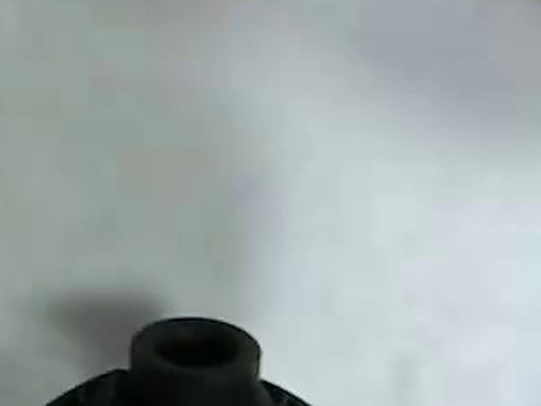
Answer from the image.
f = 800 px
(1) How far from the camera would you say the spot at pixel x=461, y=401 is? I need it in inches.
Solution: 5.4 inches
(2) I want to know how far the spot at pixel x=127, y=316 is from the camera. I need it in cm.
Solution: 13.1 centimeters
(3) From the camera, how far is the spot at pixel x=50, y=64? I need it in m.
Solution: 0.118 meters
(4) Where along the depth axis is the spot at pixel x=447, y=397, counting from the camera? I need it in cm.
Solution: 13.6 centimeters
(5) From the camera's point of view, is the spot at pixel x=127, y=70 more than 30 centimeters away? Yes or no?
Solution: no
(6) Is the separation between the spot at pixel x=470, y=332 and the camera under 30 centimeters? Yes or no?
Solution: yes
